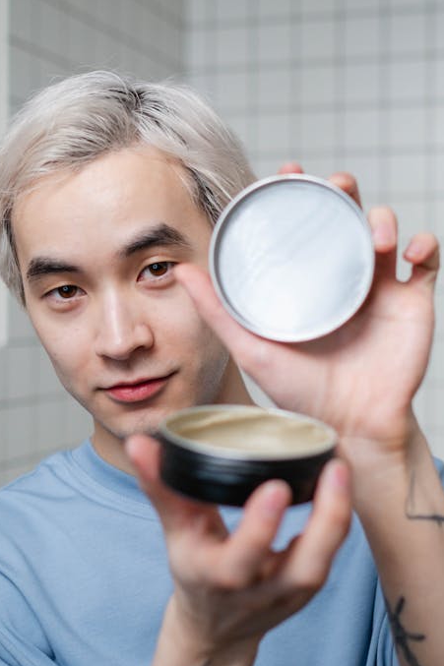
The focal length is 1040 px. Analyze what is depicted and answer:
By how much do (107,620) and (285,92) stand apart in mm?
2269

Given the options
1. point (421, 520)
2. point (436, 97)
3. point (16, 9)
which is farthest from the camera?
point (436, 97)

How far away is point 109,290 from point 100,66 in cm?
178

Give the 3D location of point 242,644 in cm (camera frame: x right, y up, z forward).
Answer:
(1, -20, 69)

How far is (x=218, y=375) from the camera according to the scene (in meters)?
1.04

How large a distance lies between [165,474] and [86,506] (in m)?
0.47

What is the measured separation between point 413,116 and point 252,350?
2248 mm

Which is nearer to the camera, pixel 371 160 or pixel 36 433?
pixel 36 433

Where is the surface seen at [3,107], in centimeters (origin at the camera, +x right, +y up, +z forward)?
(-47, 49, 225)

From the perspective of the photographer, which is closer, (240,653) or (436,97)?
(240,653)

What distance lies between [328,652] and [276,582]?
42 centimetres

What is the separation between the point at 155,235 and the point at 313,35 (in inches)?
86.2

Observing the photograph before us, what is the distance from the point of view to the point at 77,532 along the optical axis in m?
1.06

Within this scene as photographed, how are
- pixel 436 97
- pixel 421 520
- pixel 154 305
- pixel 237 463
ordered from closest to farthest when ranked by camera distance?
1. pixel 237 463
2. pixel 421 520
3. pixel 154 305
4. pixel 436 97

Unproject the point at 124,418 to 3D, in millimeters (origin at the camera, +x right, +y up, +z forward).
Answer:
(-91, -80, 981)

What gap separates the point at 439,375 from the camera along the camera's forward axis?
114 inches

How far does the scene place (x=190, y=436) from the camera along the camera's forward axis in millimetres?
717

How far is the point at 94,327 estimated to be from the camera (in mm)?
973

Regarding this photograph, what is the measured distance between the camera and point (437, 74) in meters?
2.87

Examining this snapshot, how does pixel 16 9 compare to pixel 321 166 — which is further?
pixel 321 166

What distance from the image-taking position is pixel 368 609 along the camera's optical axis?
1020mm

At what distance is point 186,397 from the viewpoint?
3.25 feet

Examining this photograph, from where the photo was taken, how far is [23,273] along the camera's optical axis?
41.4 inches
